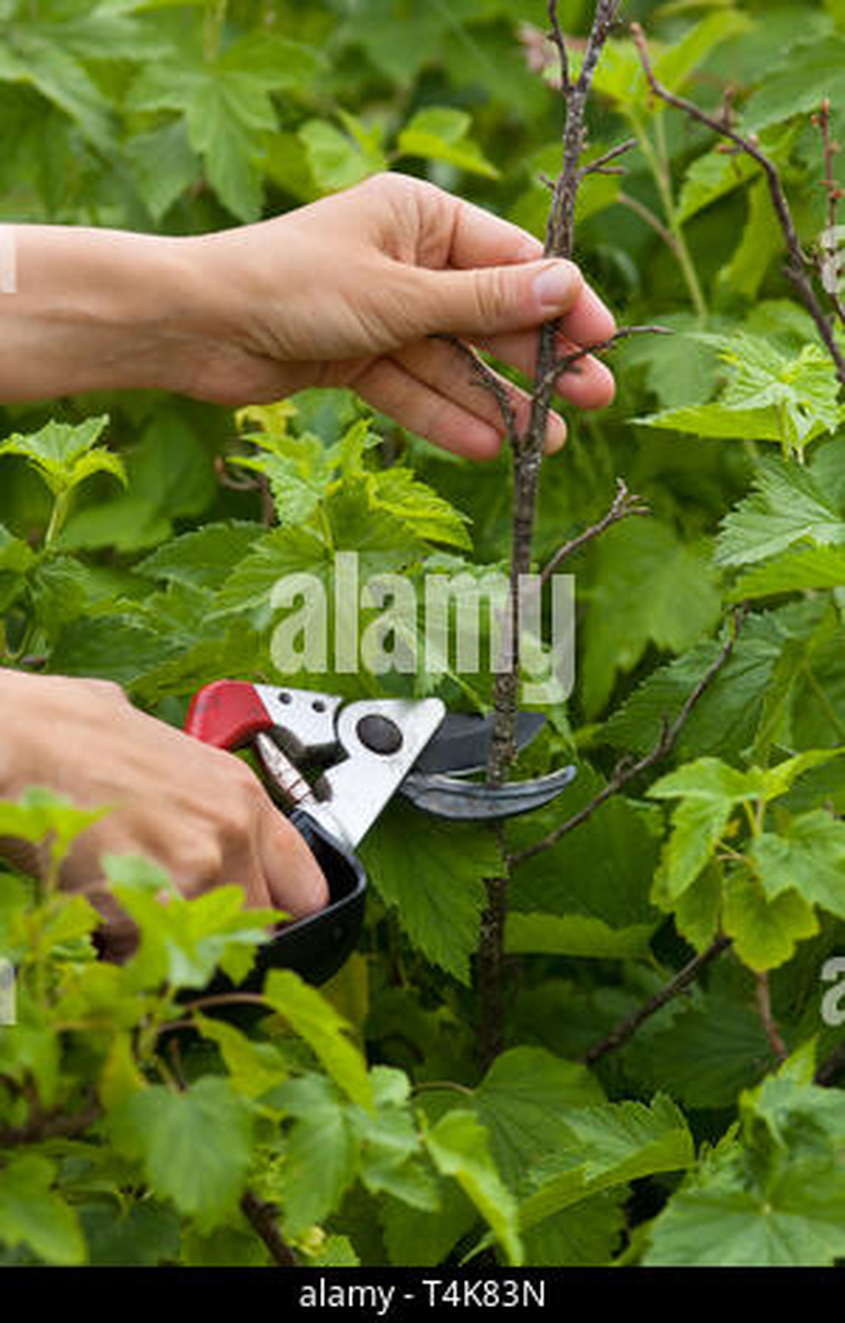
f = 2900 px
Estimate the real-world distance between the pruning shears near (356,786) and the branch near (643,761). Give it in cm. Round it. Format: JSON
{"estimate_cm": 13}

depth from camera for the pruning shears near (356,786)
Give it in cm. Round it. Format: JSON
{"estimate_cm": 106}

